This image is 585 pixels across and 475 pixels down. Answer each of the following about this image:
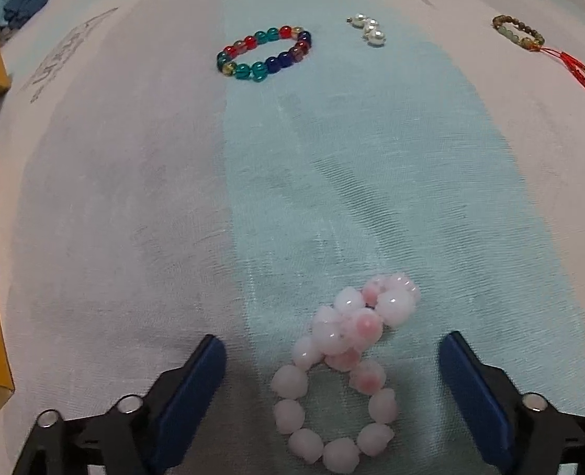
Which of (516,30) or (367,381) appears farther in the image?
(516,30)

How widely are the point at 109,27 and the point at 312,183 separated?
1.208ft

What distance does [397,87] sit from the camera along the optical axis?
0.163 meters

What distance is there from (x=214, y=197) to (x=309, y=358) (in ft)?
0.254

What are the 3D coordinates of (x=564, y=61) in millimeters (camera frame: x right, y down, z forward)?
(246, -176, 186)

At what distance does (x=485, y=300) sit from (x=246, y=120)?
13.9cm

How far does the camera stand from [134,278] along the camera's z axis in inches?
4.80

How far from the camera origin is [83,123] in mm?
178

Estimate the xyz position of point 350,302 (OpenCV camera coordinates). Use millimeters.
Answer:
(20, 23, 110)

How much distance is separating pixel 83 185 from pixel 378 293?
16.0 cm

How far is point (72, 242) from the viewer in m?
0.133

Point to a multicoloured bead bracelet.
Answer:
(264, 54)

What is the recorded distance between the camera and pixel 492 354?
0.096 m

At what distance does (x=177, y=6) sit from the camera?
0.902 ft

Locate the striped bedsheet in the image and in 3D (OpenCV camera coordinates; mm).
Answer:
[361, 177], at (29, -26, 135)

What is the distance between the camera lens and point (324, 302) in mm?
112

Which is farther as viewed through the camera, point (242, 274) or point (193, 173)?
point (193, 173)

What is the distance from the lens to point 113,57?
224 mm

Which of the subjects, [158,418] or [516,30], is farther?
[516,30]
